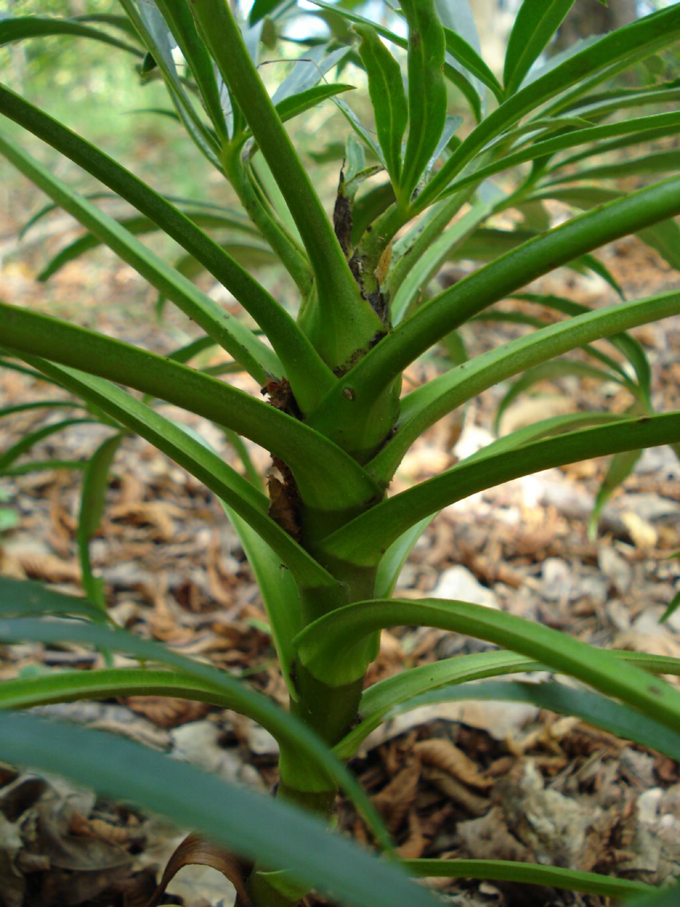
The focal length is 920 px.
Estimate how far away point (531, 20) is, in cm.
28.8
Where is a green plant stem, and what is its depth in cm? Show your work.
Location: (265, 220)
Opposite edges: (224, 147), (309, 290)
Apparent span = sqrt((309 - 224)^2 + (290 - 147)^2) = 166 px
Real span ≈ 5.3 cm
Distance = focal length * real span / apparent span = 920 * 5.3 / 166 = 29.4 cm
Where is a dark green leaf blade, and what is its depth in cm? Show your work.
Location: (530, 876)
Opposite edges: (404, 862), (670, 902)
Apparent span = sqrt((670 - 404)^2 + (902 - 862)^2) = 269 px
Real span ≈ 8.3 cm
Distance = focal length * real span / apparent span = 920 * 8.3 / 269 = 28.4 cm
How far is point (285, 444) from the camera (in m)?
0.262
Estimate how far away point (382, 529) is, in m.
0.275
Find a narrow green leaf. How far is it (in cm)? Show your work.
Location: (196, 466)
Opposite edges: (36, 363), (333, 581)
Apparent span = sqrt((333 - 36)^2 + (581 - 363)^2) = 368 px
Real span ≈ 11.0 cm
Distance = focal length * real span / apparent span = 920 * 11.0 / 368 = 27.5 cm
